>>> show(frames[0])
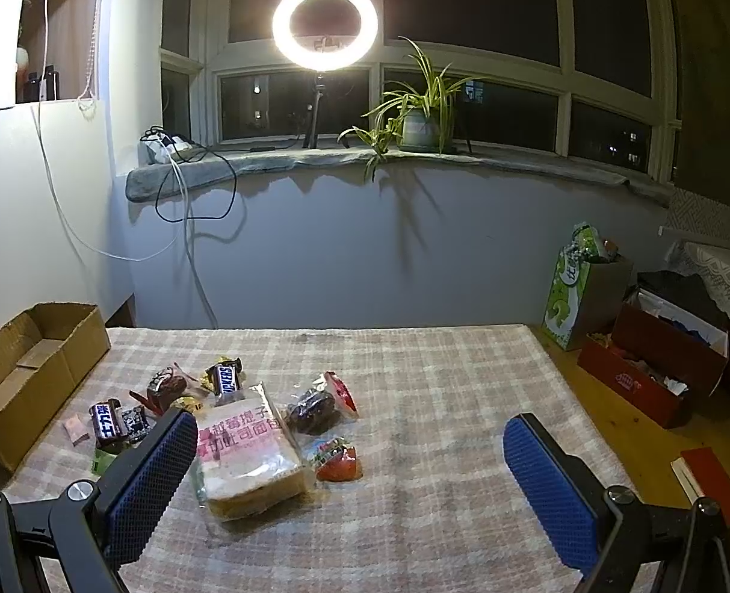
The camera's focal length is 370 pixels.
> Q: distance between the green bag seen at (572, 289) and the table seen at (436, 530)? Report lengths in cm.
78.9
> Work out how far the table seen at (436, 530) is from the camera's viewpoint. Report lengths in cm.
23.8
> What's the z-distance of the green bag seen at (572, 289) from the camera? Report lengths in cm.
83.9
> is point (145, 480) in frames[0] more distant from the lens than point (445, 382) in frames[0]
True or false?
false
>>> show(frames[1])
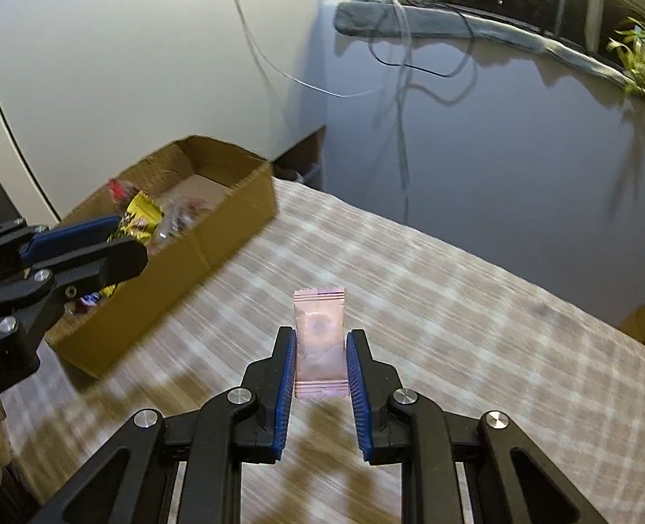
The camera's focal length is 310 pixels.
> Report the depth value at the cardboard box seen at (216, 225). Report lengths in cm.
24.8
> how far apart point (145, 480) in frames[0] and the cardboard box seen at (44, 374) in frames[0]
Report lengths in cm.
37.3
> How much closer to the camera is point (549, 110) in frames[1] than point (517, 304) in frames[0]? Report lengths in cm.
58.8
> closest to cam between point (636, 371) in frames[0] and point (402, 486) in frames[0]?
point (402, 486) in frames[0]
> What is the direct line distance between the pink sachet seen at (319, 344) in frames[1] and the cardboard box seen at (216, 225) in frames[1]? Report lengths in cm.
16.5
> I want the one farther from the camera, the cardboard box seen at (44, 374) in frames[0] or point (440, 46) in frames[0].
point (440, 46) in frames[0]
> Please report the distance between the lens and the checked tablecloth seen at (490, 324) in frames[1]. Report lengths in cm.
22.4
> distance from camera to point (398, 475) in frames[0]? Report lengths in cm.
28.8
